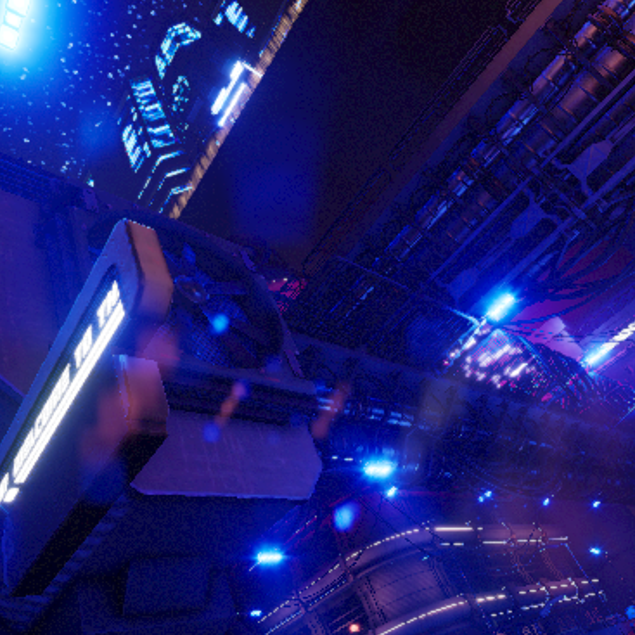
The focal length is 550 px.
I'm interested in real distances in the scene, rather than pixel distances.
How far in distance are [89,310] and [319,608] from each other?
3535 centimetres

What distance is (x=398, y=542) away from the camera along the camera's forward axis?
3204 cm

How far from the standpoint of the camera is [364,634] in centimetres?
3125

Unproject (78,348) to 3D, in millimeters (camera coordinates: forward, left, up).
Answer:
(4435, 1979, -271)

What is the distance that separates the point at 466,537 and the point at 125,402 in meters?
37.1

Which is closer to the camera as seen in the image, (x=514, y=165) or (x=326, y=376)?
(x=326, y=376)

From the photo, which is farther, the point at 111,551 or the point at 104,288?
the point at 111,551

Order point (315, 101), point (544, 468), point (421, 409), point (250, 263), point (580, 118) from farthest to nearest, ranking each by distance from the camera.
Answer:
point (315, 101), point (544, 468), point (580, 118), point (421, 409), point (250, 263)

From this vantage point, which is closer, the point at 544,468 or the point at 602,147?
the point at 602,147

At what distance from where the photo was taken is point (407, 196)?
21043 mm

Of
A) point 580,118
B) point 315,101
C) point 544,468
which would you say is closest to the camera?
point 580,118

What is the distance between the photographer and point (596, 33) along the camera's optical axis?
18.4 meters

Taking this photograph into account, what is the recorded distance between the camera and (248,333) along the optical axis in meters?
10.3

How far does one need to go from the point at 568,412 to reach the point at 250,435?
1993 centimetres

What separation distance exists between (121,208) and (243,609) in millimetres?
35192

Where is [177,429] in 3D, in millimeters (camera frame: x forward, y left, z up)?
(8196, 2173, -1751)

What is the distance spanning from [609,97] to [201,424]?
53.1 feet

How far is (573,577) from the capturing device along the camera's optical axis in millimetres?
43341

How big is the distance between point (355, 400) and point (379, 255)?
726cm

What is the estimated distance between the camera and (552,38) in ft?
62.1

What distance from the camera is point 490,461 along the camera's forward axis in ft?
70.9

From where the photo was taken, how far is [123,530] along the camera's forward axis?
24.7 feet

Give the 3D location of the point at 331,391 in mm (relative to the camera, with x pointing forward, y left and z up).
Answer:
(15303, -335, -2144)
